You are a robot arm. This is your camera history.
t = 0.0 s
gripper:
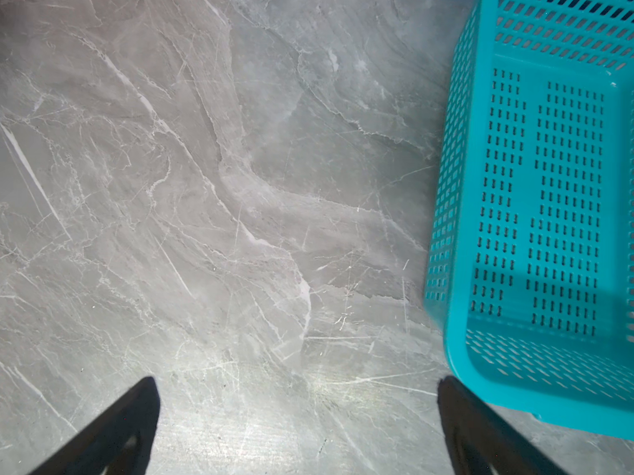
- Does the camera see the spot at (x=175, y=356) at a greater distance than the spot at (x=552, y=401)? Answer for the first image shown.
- yes
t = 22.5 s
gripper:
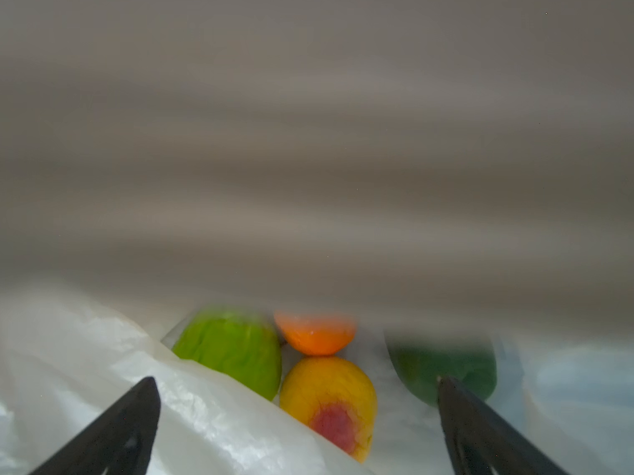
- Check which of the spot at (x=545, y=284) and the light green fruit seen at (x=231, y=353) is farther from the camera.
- the spot at (x=545, y=284)
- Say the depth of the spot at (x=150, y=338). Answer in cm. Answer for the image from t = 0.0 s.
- around 25.6 cm
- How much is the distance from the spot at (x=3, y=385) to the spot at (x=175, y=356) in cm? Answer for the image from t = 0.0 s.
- around 15.2 cm
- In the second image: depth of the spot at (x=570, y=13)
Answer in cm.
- around 32.4 cm
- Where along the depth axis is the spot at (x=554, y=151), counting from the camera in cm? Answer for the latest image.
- around 28.0 cm
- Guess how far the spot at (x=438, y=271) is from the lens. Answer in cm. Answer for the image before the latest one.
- around 25.3 cm
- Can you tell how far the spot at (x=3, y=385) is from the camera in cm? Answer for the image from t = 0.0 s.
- around 23.5 cm
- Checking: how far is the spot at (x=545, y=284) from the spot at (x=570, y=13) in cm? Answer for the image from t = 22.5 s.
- around 29.0 cm
